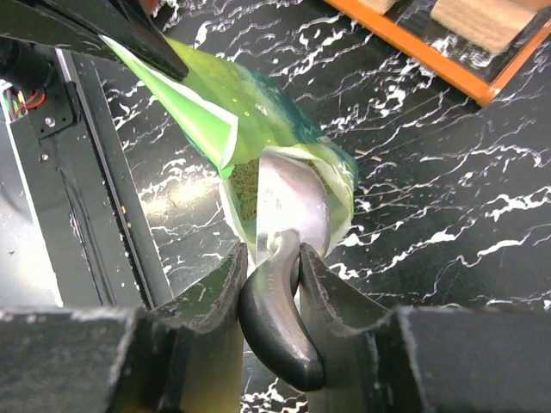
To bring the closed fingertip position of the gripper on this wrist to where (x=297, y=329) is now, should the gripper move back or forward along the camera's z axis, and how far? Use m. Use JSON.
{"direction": "back", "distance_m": 0.058}

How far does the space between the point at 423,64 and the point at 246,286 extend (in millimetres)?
442

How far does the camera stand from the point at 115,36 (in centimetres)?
15.5

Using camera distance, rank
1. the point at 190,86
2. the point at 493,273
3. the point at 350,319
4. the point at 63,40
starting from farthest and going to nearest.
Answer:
the point at 493,273, the point at 190,86, the point at 63,40, the point at 350,319

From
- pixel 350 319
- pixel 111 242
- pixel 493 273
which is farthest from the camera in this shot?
pixel 111 242

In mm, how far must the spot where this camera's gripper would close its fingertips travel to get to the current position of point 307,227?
27

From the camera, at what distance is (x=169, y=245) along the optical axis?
1.554 feet

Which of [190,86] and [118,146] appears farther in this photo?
[118,146]

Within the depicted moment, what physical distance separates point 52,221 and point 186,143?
0.779 feet

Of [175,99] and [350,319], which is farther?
[175,99]

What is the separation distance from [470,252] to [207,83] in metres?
0.36

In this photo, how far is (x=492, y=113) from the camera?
0.42 meters

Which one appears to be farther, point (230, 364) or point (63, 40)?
point (63, 40)

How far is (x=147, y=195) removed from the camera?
486mm

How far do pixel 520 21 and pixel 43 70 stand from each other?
633mm

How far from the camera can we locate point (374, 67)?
1.474 ft

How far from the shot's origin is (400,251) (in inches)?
16.62

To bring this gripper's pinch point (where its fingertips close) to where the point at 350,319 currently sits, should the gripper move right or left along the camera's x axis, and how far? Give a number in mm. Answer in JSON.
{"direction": "right", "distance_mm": 17}

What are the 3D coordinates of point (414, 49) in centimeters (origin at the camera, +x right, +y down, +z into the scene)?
(17.0, -20.2, 41.9)

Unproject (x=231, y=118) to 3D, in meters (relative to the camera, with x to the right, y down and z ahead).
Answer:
(-0.025, -0.048, 0.175)

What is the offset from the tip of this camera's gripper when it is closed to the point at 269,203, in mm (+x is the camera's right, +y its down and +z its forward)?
(-3, -23, 15)

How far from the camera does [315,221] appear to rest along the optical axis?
0.563 ft

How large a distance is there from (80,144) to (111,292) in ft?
0.75

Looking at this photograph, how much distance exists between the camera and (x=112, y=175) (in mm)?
500

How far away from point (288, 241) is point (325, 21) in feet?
1.41

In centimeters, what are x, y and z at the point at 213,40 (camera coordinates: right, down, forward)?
(-9.6, -24.8, 49.1)

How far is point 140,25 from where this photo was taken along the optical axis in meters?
0.17
